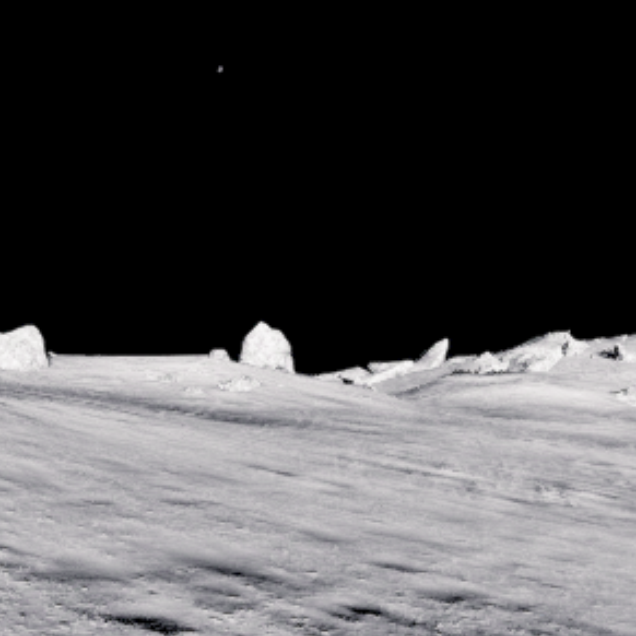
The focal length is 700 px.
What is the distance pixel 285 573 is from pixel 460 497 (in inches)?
357

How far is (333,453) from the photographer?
19782 mm

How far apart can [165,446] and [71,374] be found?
21.4 m

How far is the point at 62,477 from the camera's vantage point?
10.4 meters

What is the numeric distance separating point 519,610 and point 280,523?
349cm

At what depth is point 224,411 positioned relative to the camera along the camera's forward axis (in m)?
28.0

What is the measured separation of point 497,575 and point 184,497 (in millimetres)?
4596

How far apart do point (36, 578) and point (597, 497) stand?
16957 mm

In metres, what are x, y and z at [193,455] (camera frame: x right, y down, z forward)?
(-2.85, 3.11, 15.22)

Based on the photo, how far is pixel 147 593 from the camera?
620 cm

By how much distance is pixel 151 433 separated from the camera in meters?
17.4

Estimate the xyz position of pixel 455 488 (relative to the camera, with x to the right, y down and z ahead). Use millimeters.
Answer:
(3121, 4130, 17230)

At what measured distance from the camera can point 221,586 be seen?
6796mm

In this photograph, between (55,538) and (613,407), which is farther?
(613,407)

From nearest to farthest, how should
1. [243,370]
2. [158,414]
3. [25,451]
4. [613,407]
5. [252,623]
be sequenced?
1. [252,623]
2. [25,451]
3. [158,414]
4. [243,370]
5. [613,407]

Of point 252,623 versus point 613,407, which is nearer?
point 252,623

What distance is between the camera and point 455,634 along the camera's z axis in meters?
6.75

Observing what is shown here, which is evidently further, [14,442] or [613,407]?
[613,407]

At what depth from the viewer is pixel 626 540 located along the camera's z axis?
1412 centimetres

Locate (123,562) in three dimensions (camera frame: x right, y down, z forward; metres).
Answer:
(-2.02, 2.53, 6.93)

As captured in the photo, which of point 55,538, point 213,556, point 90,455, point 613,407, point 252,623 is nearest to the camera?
point 252,623

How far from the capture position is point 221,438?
62.2 feet

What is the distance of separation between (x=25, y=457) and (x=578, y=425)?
57277mm
